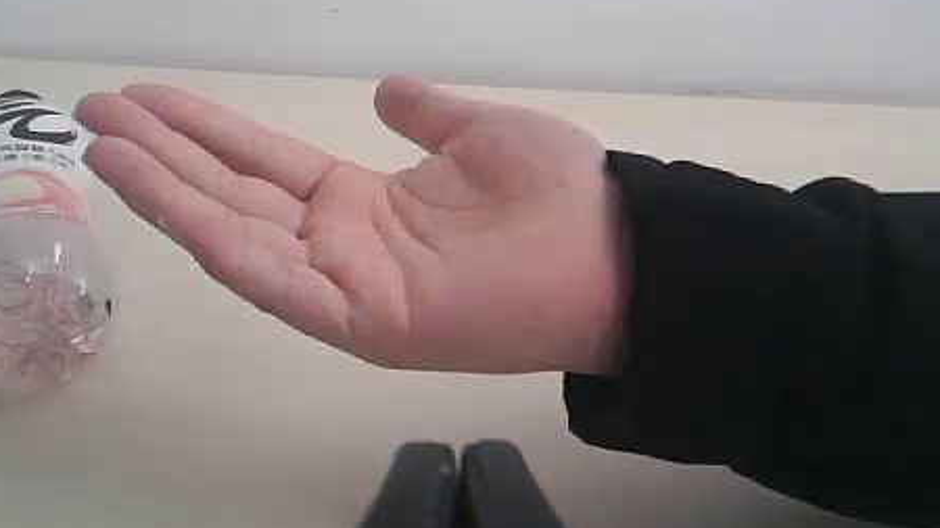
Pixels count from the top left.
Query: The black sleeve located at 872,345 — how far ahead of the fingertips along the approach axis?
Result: Approx. 5.0 in.
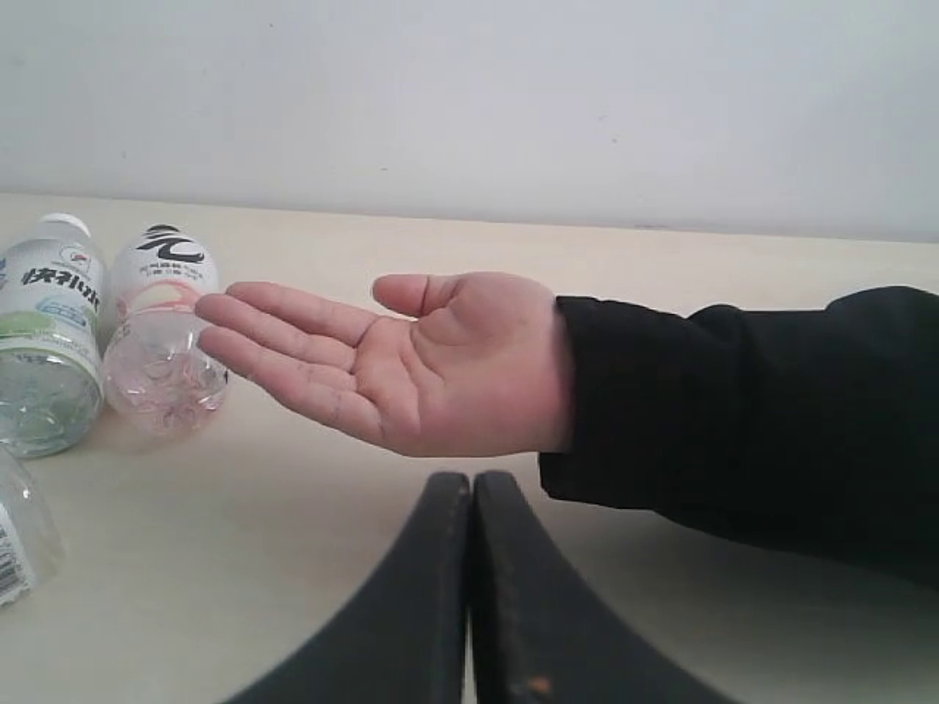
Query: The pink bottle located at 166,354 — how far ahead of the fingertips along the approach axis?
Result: Approx. 10.2 in.
